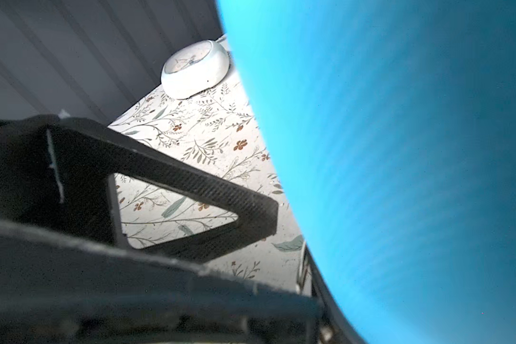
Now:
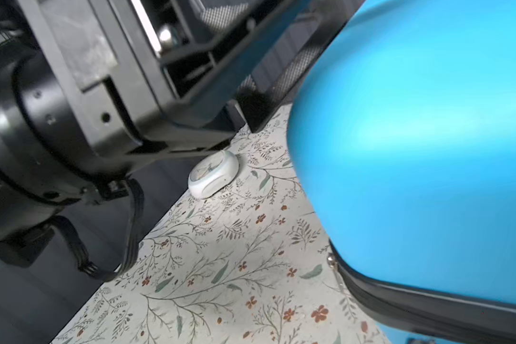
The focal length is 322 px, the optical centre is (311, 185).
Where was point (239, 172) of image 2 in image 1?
[227, 76]
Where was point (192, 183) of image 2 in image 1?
[166, 77]
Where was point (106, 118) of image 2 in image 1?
out of view
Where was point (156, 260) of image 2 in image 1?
hidden
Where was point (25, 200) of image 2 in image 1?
moved
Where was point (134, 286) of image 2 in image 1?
hidden
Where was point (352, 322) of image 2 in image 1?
hidden
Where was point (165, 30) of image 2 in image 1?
moved
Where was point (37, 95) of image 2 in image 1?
out of view
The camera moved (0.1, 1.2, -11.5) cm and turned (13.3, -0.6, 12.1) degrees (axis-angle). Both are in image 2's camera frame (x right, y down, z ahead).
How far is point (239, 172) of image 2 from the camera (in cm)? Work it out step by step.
Same point in image 1: (227, 76)
Lens distortion: small, but non-square pixels can throw off triangulation
Depth ≈ 62.2 cm
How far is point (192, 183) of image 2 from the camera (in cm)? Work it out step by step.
Same point in image 1: (166, 77)
Lens distortion: small, but non-square pixels can throw off triangulation
Depth ≈ 59.6 cm
